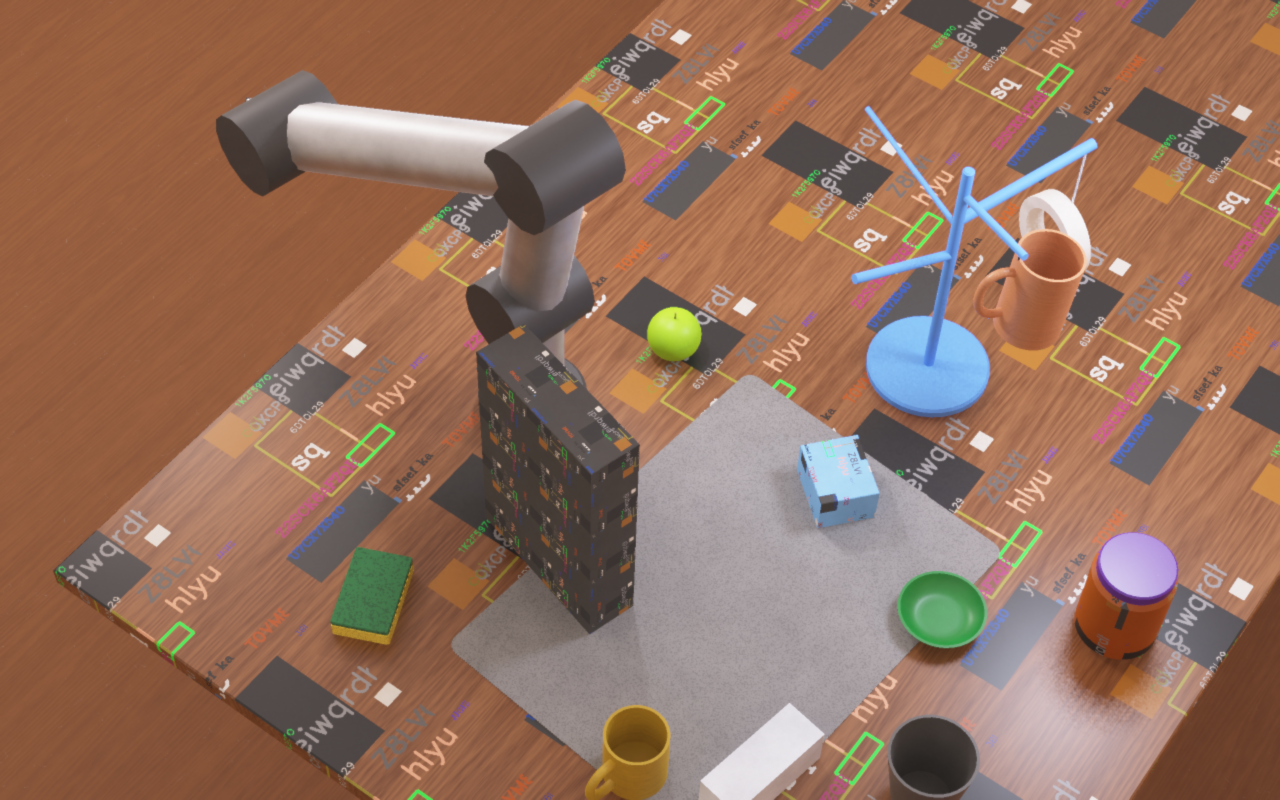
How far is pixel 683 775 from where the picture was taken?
220.9cm

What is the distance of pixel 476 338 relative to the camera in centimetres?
254.7

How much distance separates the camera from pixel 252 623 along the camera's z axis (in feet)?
7.568

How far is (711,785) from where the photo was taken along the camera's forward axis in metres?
2.146

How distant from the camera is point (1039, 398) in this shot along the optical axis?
2.513m

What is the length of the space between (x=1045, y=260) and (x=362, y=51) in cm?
175.8

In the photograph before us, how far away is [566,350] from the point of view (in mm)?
2540

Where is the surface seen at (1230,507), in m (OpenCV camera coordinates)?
(0.663, 0.121, 2.427)

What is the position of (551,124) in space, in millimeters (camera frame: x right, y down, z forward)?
(-85, -266, 2088)

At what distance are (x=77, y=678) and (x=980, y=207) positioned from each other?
146.3 cm

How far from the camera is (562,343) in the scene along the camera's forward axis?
2376 millimetres

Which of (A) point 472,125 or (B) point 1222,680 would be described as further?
(B) point 1222,680

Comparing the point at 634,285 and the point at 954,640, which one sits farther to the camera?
the point at 634,285

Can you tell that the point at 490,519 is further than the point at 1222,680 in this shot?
No

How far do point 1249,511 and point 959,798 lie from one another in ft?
1.768

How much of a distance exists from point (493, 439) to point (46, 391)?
1.281 metres

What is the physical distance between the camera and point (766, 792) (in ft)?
7.092

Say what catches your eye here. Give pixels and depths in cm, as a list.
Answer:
- jar (1126,596): 221.0 cm
- mug (632,755): 221.7 cm
